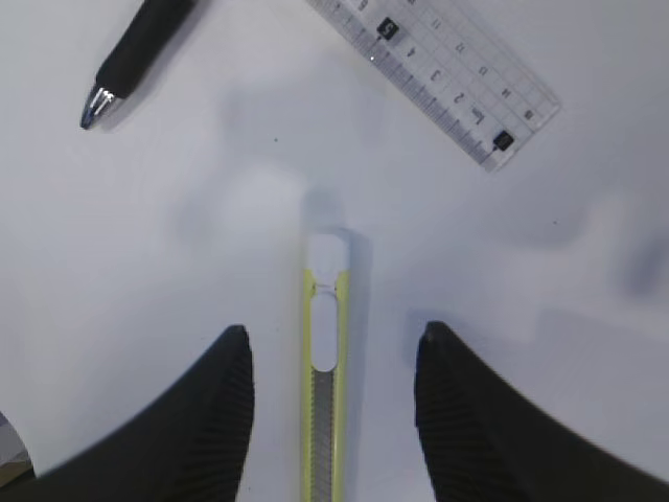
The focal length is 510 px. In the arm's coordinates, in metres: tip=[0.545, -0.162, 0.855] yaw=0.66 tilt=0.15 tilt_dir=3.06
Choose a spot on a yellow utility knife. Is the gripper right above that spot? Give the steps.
Yellow utility knife: at (328, 248)
Going straight down, the gripper lands at: (344, 263)
Offset right in the image: about -0.005 m
Offset up in the image: about 0.005 m
Image right, in the arm's axes = (cos(yaw), sin(yaw)) = (cos(0.66), sin(0.66)) = (0.790, 0.613)
Image up, in the arm's axes = (-sin(yaw), cos(yaw)) = (-0.613, 0.790)
Move = offset right * image right + offset up * image up = -0.005 * (0.790, 0.613) + 0.005 * (-0.613, 0.790) = (-0.007, 0.001) m
New position = tip + move = (0.545, -0.162) + (-0.007, 0.001) = (0.538, -0.161) m
Distance to move = sqrt((-0.007)^2 + 0.001^2) = 0.007 m
Lined up (within 0.02 m)? 0.007 < 0.02, so yes
